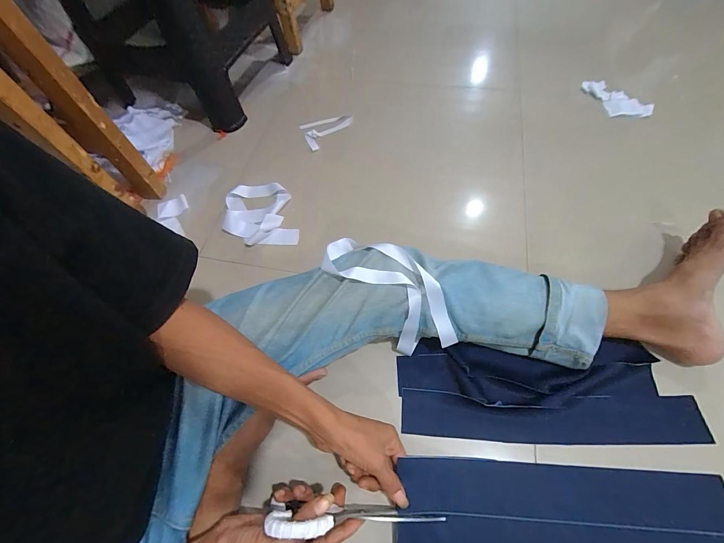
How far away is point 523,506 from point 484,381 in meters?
0.147

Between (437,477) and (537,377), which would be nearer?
(437,477)

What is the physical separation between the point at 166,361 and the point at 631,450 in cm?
58.2

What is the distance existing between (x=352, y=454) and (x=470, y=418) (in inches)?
6.87

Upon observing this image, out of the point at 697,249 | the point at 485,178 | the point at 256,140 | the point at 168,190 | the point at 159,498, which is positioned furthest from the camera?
the point at 485,178

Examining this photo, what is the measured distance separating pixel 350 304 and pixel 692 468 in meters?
0.481

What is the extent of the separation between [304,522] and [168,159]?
79.9 cm

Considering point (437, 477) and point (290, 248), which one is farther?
point (290, 248)

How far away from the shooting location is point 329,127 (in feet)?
2.601

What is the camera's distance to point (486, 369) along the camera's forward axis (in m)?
0.458

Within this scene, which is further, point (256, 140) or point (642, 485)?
point (256, 140)

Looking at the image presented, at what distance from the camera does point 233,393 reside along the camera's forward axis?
358 mm

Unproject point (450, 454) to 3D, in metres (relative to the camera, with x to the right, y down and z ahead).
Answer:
(0.116, 0.239, 0.415)

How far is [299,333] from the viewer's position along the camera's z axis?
1.347 feet

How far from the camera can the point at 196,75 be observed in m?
0.768

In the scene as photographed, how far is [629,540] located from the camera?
1.215 ft

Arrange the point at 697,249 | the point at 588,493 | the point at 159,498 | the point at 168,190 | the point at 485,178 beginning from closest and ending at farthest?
the point at 159,498, the point at 588,493, the point at 697,249, the point at 168,190, the point at 485,178

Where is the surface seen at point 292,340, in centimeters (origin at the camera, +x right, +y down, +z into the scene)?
(-9.0, 8.9, 41.1)

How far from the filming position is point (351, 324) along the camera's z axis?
1.390ft

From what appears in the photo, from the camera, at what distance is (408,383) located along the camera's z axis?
467 mm

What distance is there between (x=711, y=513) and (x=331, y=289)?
533mm

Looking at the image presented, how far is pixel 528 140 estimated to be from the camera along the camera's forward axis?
0.973m

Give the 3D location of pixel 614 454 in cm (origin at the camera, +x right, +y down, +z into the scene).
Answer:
(32.6, 23.6, 41.1)
